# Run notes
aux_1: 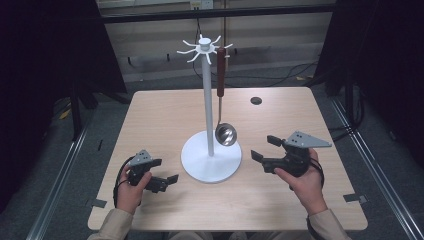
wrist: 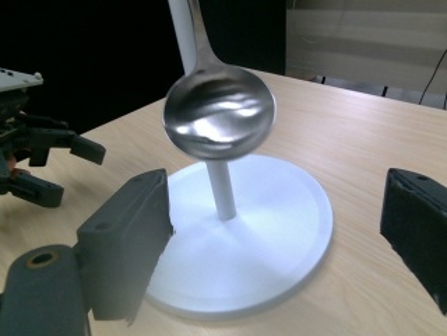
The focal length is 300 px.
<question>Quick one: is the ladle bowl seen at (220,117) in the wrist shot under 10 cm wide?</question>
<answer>yep</answer>
